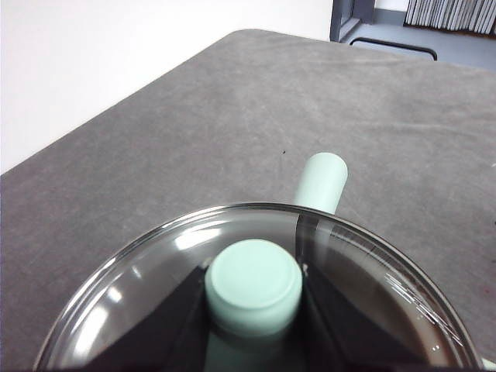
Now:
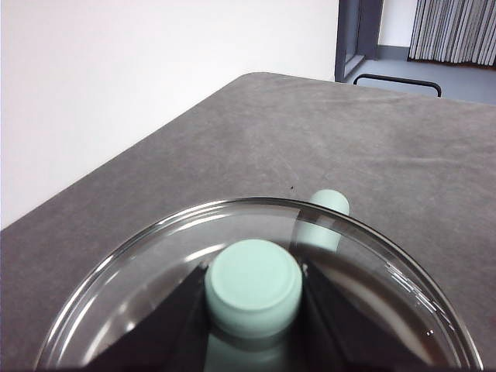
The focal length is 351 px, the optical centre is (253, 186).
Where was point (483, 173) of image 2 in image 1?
[480, 141]
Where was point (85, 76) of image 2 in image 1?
[62, 25]
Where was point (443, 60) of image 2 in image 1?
[440, 26]
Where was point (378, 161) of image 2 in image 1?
[374, 126]
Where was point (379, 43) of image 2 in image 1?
[375, 6]
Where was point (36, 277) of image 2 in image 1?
[14, 240]
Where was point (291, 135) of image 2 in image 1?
[284, 97]
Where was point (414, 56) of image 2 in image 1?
[410, 22]
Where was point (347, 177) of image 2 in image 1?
[341, 142]
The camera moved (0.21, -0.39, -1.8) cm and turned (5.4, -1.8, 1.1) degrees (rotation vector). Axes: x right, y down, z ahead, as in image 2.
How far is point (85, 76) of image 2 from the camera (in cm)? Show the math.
Same point in image 1: (62, 25)
Lens distortion: small
With the camera's turn undone = (62, 25) rotated by (-5.4, 1.8, -1.1) degrees = (80, 69)
Parallax in y = 69 - 76 = -7 px, too small to triangulate
Depth: about 48.4 cm
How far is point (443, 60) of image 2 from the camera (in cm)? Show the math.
Same point in image 1: (440, 26)
Lens distortion: small
With the camera's turn undone = (440, 26) rotated by (-5.4, 1.8, -1.1) degrees = (444, 59)
Parallax in x = 444 - 443 = 1 px, too small to triangulate
Depth: about 285.2 cm
